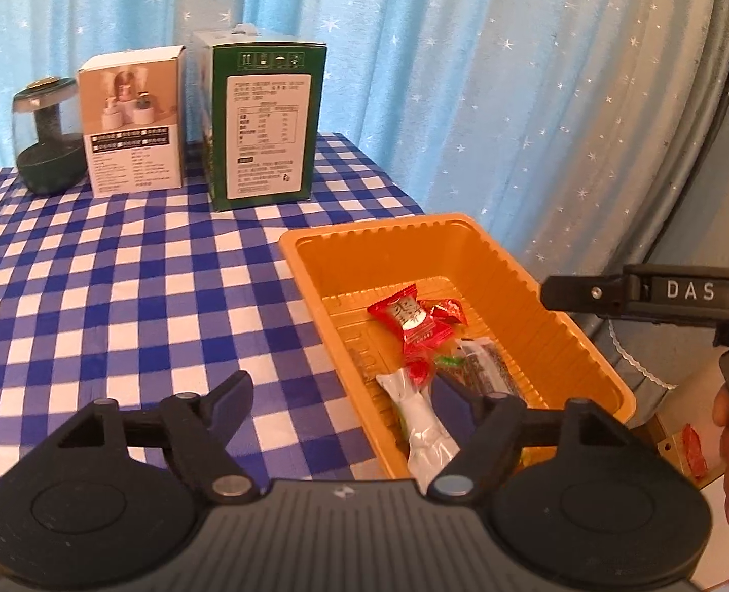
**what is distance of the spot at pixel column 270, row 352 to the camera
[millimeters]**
That's 304mm.

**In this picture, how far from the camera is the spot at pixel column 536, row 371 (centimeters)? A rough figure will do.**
It's roughly 32cm from the lens.

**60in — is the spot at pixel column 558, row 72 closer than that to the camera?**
Yes

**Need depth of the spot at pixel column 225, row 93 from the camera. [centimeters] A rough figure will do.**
Somewhere near 33cm.

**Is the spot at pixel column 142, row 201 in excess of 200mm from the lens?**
Yes

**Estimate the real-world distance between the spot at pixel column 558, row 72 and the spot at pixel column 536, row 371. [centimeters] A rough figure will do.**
My estimate is 73cm.

